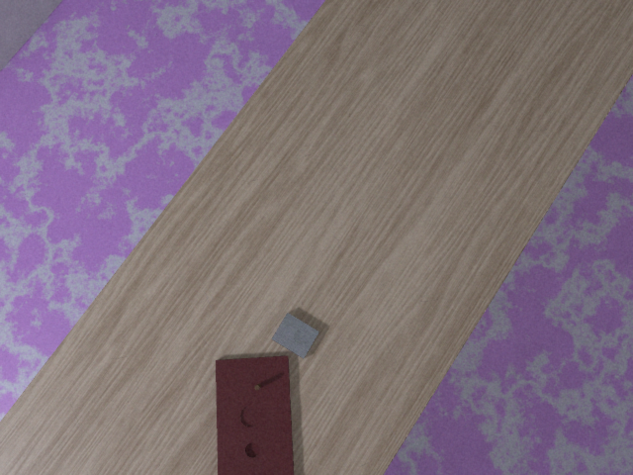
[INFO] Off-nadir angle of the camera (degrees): 11
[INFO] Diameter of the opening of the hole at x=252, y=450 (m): 0.023
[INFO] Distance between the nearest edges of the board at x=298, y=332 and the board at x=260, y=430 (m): 0.009
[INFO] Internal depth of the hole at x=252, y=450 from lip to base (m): 0.006
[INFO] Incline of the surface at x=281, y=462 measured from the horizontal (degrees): 0
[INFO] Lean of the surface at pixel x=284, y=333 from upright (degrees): 90
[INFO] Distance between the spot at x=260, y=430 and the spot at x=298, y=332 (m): 0.165
